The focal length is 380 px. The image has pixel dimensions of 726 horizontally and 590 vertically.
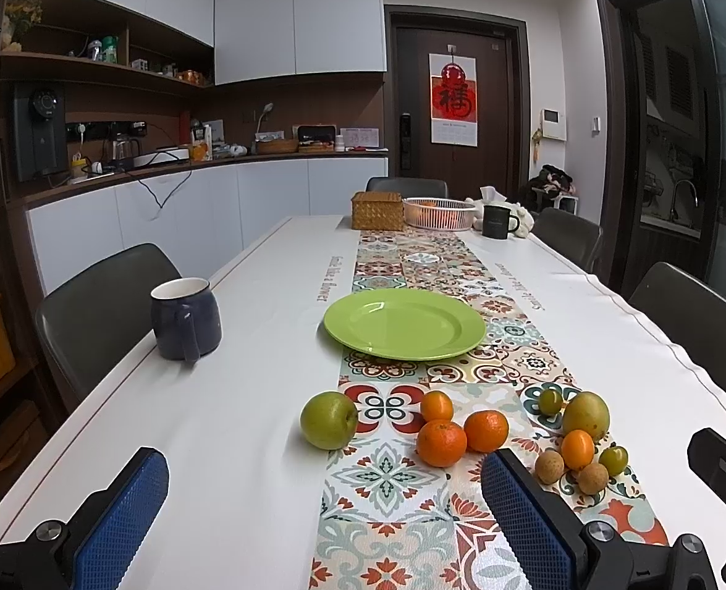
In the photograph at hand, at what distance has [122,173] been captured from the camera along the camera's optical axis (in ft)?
3.46

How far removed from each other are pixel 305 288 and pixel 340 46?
1.85 meters

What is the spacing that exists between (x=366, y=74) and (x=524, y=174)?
122.3 centimetres

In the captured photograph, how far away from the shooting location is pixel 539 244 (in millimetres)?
1107

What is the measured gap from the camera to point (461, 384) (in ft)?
1.33

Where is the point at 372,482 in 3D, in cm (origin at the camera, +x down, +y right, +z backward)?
(14.7, 1.0, -27.4)

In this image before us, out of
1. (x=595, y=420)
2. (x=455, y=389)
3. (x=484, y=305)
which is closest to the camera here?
(x=595, y=420)

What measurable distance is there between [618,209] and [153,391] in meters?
2.30

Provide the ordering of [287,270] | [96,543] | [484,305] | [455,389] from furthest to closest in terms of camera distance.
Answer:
[287,270] → [484,305] → [455,389] → [96,543]

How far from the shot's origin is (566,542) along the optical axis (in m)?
0.06

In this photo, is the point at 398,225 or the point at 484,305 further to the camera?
the point at 398,225

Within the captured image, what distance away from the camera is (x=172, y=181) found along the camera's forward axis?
4.556 ft

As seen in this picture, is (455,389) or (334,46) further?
(334,46)

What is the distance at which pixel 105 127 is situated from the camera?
54.04 inches

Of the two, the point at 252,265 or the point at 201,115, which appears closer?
the point at 252,265

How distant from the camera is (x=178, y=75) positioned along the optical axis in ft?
6.15

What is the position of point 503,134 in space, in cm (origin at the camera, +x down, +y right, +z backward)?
(-117.0, 102.6, -244.7)

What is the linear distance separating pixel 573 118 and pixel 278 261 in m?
2.32

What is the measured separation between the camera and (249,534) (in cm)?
21.9

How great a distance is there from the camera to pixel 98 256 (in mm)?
966

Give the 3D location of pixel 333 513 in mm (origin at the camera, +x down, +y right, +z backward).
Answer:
(159, -19, -244)

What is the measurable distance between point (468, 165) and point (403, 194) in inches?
46.45

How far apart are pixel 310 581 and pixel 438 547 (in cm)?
9.1
